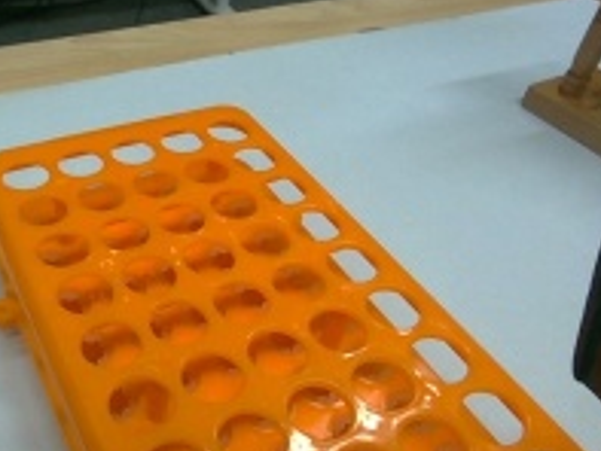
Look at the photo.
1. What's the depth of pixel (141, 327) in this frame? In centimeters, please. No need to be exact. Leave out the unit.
20
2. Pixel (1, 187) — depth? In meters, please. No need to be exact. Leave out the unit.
0.24
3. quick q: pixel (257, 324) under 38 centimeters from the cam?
Yes.
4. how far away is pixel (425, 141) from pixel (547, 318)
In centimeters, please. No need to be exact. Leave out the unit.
13
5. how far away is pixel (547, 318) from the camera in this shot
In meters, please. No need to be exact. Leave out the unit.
0.31
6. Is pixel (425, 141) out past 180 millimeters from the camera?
Yes.
